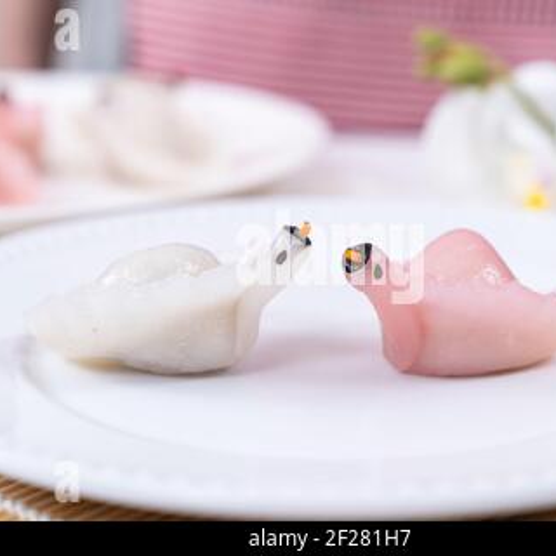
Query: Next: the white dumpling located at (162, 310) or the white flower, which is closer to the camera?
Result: The white dumpling, by the look of it.
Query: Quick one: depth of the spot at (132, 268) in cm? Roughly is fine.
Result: Its depth is about 50 centimeters.
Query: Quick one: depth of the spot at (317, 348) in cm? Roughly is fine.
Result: It's about 51 centimeters away.
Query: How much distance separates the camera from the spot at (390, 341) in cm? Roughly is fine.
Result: It's 49 centimeters away.
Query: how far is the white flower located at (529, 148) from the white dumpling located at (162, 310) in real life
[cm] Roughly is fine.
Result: About 24 centimeters apart.
